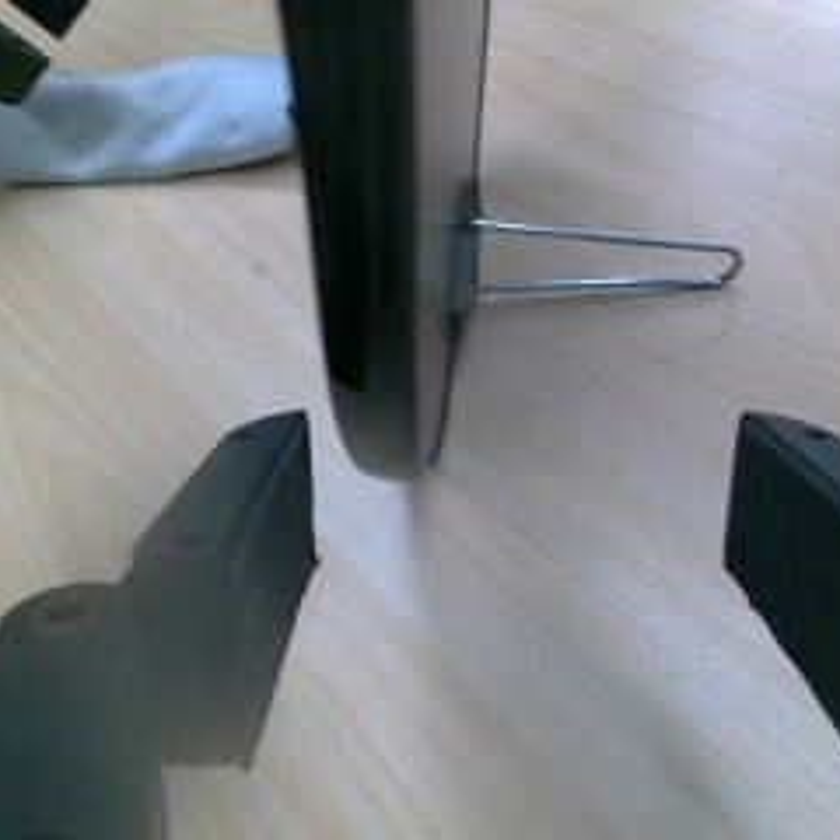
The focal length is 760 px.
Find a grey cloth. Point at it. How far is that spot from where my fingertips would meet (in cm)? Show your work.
Where the fingertips would meet: at (514, 463), depth ~ 11.2 cm
Grey cloth: at (169, 120), depth ~ 26.9 cm
Ahead = object depth - fingertip depth = 26.9 - 11.2 = 15.7 cm
Right of the fingertips ~ -11.0 cm
Down from the fingertips ~ -11.2 cm
Straight-line distance = sqrt(ahead**2 + right**2 + down**2) = sqrt(15.7**2 + (-11.0)**2 + (-11.2)**2) = 22.2 cm
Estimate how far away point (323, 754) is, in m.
0.146
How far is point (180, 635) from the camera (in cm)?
6.7
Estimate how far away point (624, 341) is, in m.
0.197
